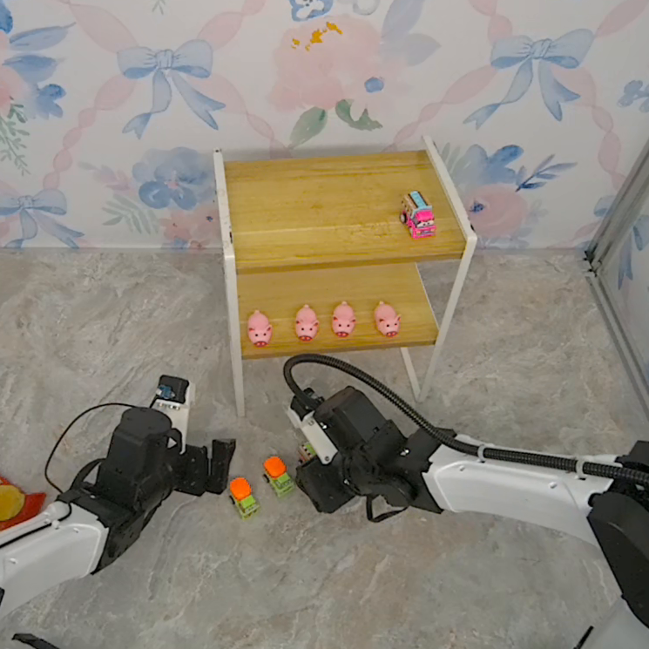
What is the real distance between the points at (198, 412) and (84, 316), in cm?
28.2
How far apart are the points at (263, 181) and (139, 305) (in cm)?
40.1
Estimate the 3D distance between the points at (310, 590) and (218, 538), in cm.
14.0
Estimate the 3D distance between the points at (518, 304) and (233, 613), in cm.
71.3
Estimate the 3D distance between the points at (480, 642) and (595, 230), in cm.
79.1
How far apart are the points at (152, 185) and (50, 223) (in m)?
0.219
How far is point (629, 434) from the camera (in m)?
0.990
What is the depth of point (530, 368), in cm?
106.1
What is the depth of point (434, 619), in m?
0.826
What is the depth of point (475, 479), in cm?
59.5
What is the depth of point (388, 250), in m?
0.774
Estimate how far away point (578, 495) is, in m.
0.505
